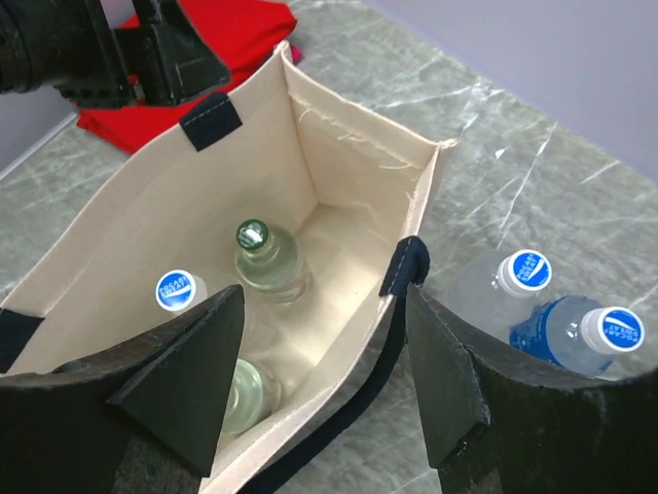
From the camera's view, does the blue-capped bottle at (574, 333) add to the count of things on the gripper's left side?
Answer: no
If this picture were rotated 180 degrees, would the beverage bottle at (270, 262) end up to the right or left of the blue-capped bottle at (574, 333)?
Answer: right
